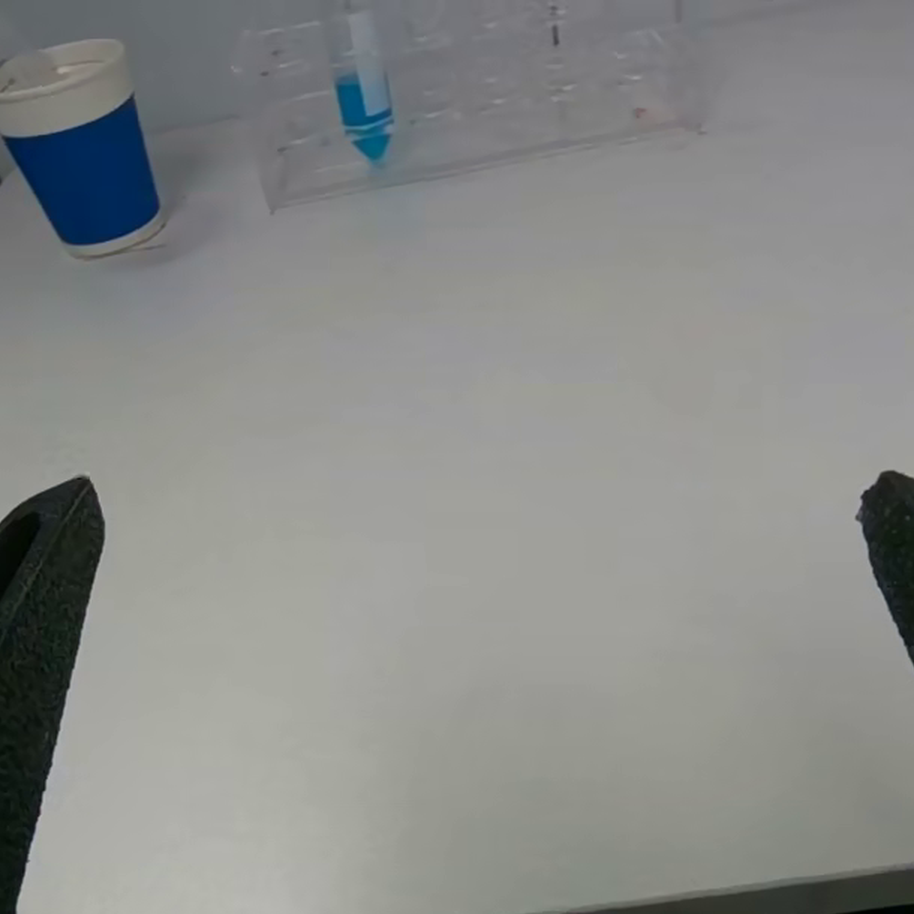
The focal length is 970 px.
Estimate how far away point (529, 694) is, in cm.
25.9
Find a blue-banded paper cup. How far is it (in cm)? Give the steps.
Position in the image: (69, 122)
Endpoints: (54, 83), (122, 249)
Size in pixels = sqrt((122 - 54)^2 + (249 - 83)^2) = 179 px
Physical size: about 8.6 cm
Depth = focal length * physical size / size in pixels = 970 * 8.6 / 179 = 46.6 cm
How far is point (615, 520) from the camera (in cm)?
30.2
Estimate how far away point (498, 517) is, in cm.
31.3
